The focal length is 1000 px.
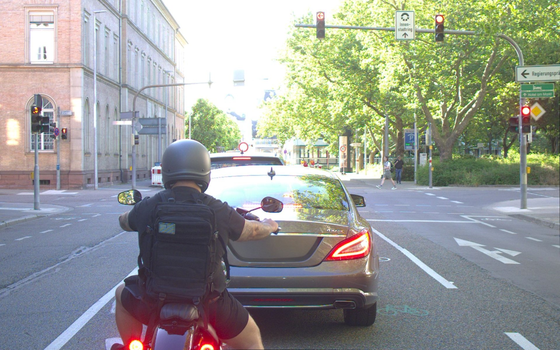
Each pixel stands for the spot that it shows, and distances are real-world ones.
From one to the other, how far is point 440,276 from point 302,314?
523cm

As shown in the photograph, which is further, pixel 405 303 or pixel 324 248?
pixel 405 303

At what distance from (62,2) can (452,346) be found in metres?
42.9

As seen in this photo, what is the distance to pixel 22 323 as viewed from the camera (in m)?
9.42

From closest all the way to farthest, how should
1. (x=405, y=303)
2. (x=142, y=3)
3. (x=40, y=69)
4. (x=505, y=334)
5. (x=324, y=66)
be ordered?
(x=505, y=334) < (x=405, y=303) < (x=40, y=69) < (x=142, y=3) < (x=324, y=66)

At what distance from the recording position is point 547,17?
1957 inches

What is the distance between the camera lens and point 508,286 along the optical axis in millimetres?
12120

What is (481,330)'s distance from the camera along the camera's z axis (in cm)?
896

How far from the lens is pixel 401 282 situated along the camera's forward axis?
12.3 m

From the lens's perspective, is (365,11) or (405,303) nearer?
(405,303)

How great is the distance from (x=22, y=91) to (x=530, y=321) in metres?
41.9

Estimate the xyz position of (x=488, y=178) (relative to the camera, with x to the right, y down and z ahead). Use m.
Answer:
(11.15, 0.38, 52.98)

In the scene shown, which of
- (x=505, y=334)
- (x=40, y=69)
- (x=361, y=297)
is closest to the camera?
(x=361, y=297)

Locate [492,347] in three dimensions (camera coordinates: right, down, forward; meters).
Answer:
(1.74, 1.42, 8.11)

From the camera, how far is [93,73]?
49294 mm

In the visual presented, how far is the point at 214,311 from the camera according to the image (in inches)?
195

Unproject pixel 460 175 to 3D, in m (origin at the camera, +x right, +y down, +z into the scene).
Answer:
(9.94, 0.22, 54.49)

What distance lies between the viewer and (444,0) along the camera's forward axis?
51.7 meters

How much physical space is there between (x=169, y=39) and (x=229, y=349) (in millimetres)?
75746

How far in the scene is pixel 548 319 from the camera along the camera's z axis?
380 inches

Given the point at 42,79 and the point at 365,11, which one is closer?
the point at 42,79

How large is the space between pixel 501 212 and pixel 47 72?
2660 cm

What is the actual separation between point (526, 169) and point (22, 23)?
26448 mm
